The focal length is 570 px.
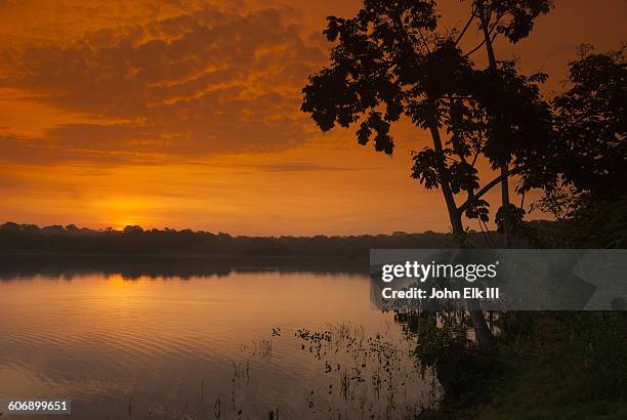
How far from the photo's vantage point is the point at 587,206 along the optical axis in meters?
17.2

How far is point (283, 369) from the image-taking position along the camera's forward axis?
91.9 ft

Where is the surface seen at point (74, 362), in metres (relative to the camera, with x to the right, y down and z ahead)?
(-12.53, 7.97, 30.05)

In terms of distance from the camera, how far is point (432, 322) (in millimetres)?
20594

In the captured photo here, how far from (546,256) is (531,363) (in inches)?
178

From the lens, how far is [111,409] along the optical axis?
21453mm

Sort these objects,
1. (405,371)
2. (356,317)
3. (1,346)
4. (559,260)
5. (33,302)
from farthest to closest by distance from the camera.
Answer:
(33,302) → (356,317) → (1,346) → (405,371) → (559,260)

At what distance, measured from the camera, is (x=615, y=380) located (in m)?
13.0

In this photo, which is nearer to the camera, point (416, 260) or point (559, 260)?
point (559, 260)

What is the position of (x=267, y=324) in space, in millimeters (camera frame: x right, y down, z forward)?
(-3566, 8934, 44875)

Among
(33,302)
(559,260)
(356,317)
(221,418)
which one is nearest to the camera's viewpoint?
(559,260)

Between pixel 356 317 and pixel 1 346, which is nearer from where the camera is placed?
pixel 1 346

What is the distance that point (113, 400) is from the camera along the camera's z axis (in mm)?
22609

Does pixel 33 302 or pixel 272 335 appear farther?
pixel 33 302

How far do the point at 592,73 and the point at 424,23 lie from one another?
6.65m

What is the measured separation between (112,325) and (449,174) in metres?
32.4

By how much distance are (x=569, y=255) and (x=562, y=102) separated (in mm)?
8991

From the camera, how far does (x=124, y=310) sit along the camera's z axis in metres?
54.1

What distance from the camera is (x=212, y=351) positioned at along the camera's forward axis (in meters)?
33.4

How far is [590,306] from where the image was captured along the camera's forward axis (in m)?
14.6

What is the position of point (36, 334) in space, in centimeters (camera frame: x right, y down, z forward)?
(-1896, 852, 3925)

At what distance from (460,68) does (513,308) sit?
9.24 m

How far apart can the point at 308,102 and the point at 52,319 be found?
34.8 meters
